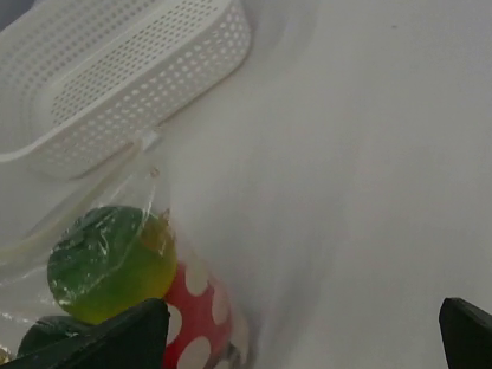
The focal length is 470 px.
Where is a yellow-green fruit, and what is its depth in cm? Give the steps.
Location: (114, 263)
Edge pixels: (50, 285), (172, 234)
Apparent size = √((172 - 50)² + (285 - 234)²) = 132 px
True size ≈ 7.1 cm
Depth = focal length × true size / apparent size = 470 × 7.1 / 132 = 25.3 cm
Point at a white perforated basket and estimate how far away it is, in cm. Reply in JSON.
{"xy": [142, 32], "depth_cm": 62.9}
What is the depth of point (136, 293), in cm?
26.2
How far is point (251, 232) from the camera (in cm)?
45.1
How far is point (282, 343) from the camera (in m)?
0.40
